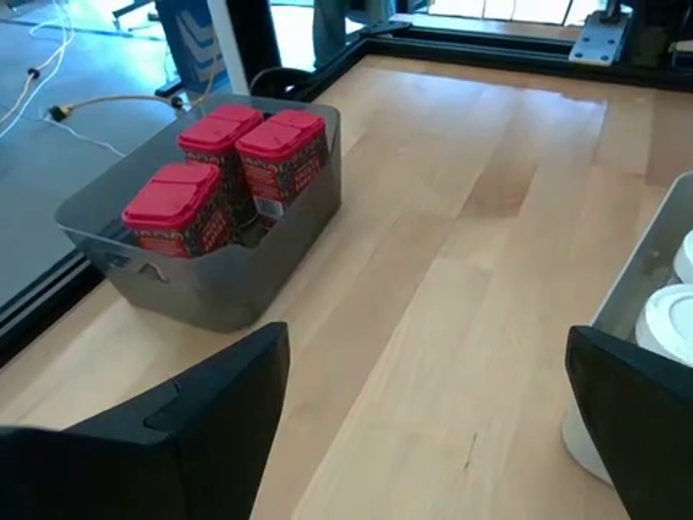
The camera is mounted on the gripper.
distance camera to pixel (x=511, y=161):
45.5 cm.
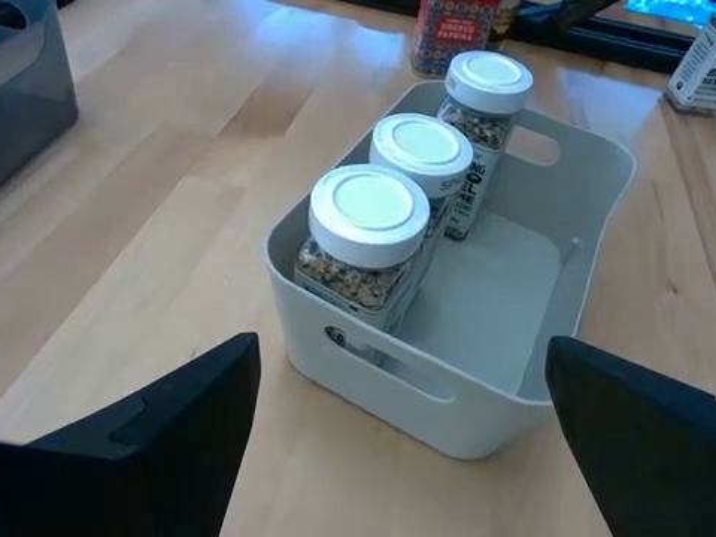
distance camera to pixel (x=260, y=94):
42.5 cm.
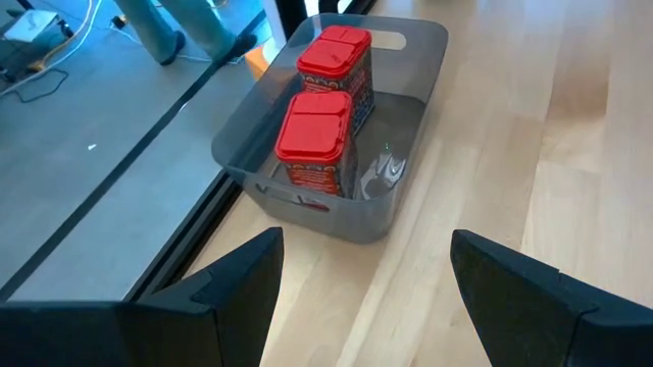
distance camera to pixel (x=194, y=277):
7.1 cm.
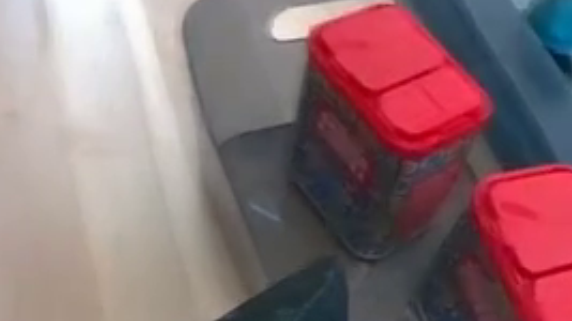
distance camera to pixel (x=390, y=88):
24.7 cm.
